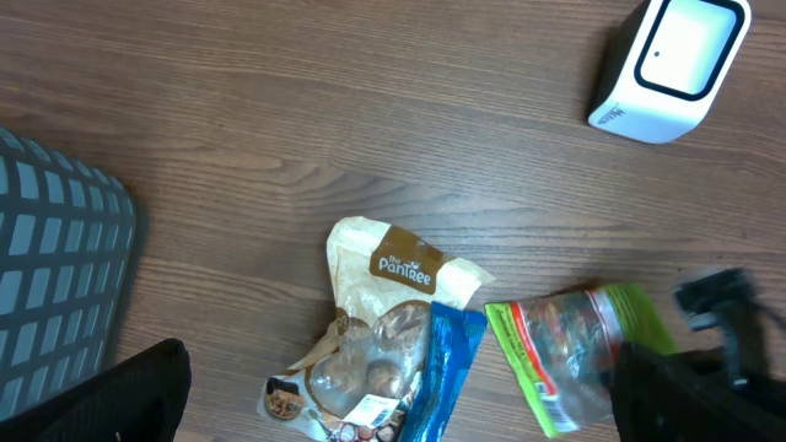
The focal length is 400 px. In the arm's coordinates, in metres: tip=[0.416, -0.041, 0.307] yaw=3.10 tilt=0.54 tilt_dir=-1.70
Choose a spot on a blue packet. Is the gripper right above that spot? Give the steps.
Blue packet: pixel (457, 325)
Where the gripper would land: (377, 284)
Offset right in the image ≈ 0.076 m
Offset up in the image ≈ -0.040 m
Image right, in the arm's axes = (cos(yaw), sin(yaw)) = (cos(3.10), sin(3.10)) = (-0.999, 0.042)
Image up, in the arm's axes = (-sin(yaw), cos(yaw)) = (-0.042, -0.999)
Move = offset right × image right + offset up × image up = 0.076 × (-0.999, 0.042) + (-0.040) × (-0.042, -0.999) = (-0.074, 0.043) m
New position = tip + move = (0.416, -0.041) + (-0.074, 0.043) = (0.342, 0.002) m
Length of the move = √((-0.074)² + 0.043²) = 0.086 m
Lined up (within 0.02 m)? 0.086 ≥ 0.02, so no
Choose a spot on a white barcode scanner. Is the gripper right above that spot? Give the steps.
White barcode scanner: pixel (678, 41)
Where the gripper would land: (377, 284)
Offset right in the image ≈ 0.264 m
Offset up in the image ≈ 0.218 m
Image right, in the arm's axes = (cos(yaw), sin(yaw)) = (cos(3.10), sin(3.10)) = (-0.999, 0.042)
Image up, in the arm's axes = (-sin(yaw), cos(yaw)) = (-0.042, -0.999)
Move = offset right × image right + offset up × image up = 0.264 × (-0.999, 0.042) + 0.218 × (-0.042, -0.999) = (-0.273, -0.207) m
New position = tip + move = (0.416, -0.041) + (-0.273, -0.207) = (0.143, -0.248) m
Length of the move = √((-0.273)² + (-0.207)²) = 0.343 m
Lined up (within 0.02 m)? 0.343 ≥ 0.02, so no
